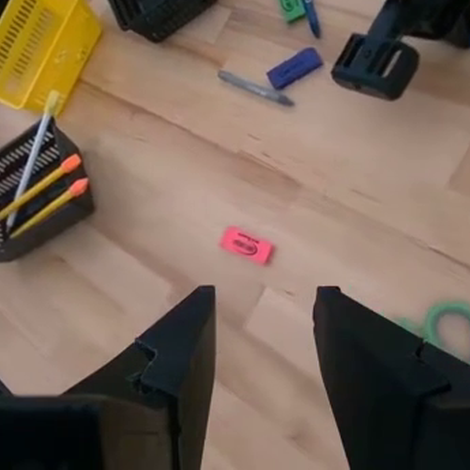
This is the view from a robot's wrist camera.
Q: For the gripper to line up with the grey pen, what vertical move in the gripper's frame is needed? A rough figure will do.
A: Up: 1 in.
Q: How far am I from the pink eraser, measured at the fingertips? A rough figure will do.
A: 11 in.
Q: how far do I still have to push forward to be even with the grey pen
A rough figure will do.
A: 14 in.
